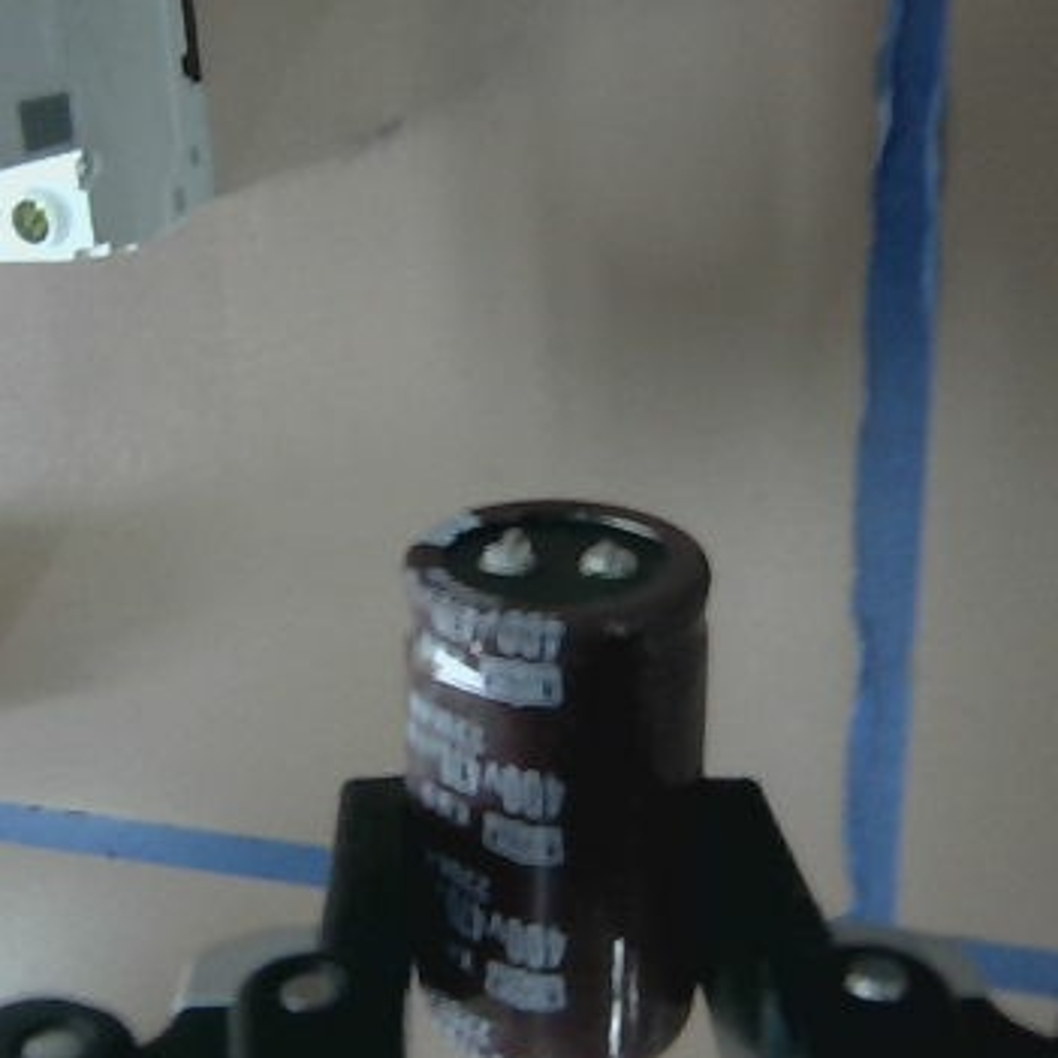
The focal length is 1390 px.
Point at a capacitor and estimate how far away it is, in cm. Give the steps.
Position in the image: (556, 730)
Opposite edges: (408, 792), (691, 792)
Apparent span = 691 - 408 = 283 px
Real span ≈ 2.8 cm
Distance from the camera = focal length * real span / apparent span = 1390 * 2.8 / 283 = 13.8 cm
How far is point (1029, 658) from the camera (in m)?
0.230
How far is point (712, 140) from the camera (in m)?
0.221
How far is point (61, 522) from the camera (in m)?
0.277
